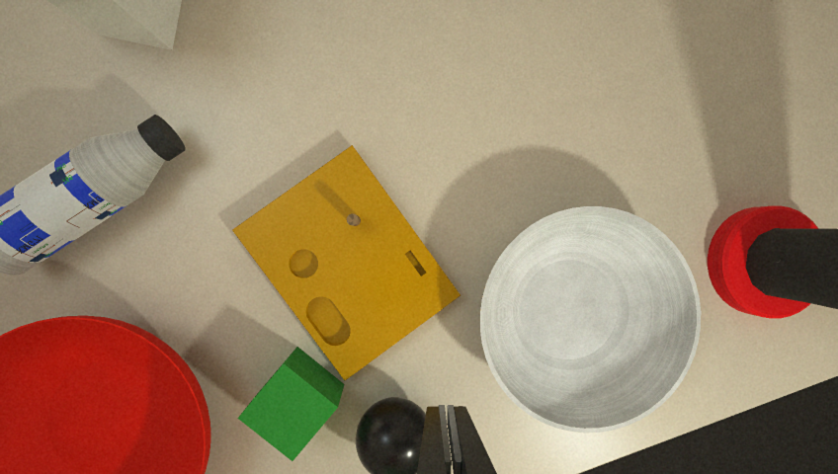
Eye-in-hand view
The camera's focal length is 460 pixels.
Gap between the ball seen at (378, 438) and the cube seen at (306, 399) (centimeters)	2.1cm
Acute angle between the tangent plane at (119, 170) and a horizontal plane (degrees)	36 degrees
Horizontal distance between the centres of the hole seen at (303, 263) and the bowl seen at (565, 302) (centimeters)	21.0cm
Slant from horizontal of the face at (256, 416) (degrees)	0 degrees
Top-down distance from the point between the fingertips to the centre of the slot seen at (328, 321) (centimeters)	6.5cm
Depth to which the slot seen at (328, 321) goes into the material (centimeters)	0.8cm
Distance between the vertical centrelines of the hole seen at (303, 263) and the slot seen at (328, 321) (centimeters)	4.7cm
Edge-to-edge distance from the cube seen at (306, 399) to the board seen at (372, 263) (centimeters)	0.6cm
